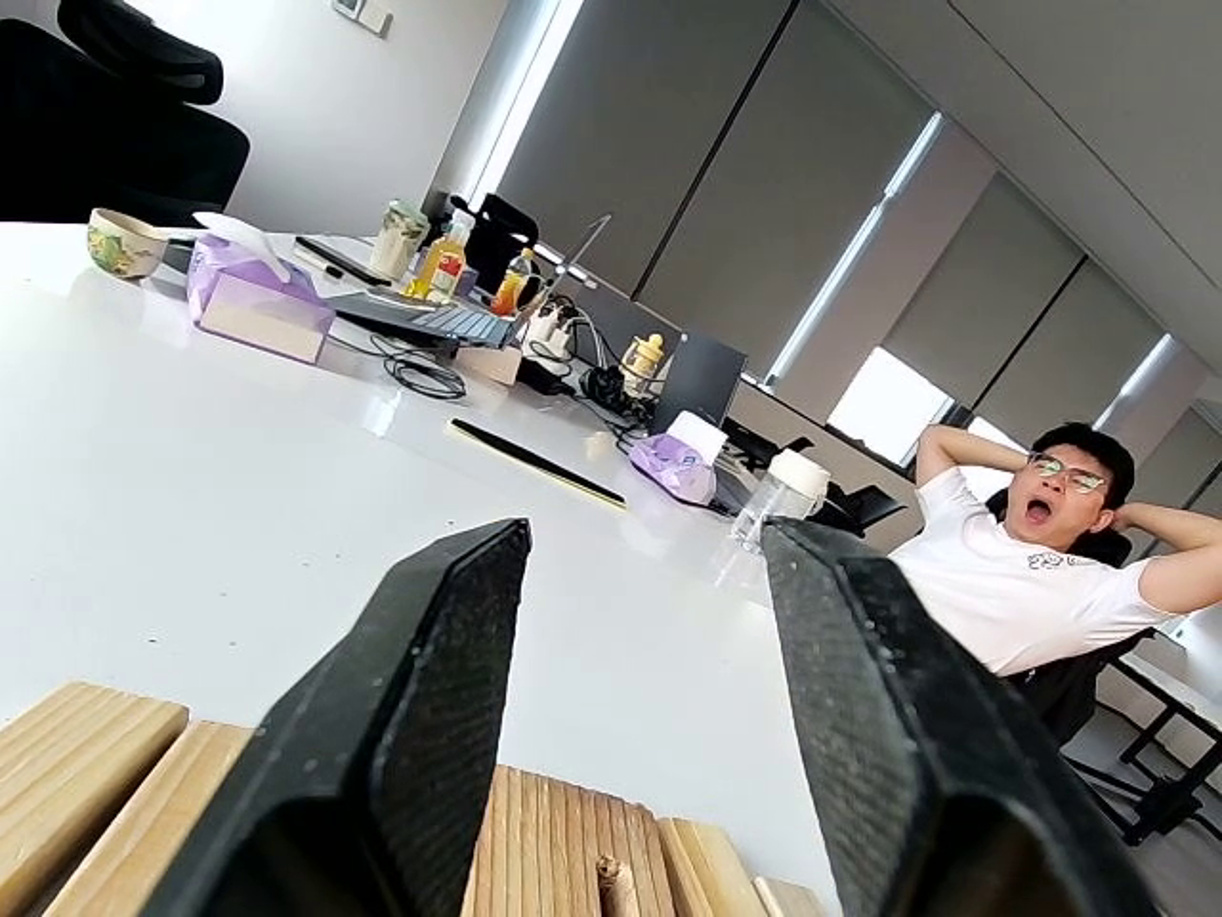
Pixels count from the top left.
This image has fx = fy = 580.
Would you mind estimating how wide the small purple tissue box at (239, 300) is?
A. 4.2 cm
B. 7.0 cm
B
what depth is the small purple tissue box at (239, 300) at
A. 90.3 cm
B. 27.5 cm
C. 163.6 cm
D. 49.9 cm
D
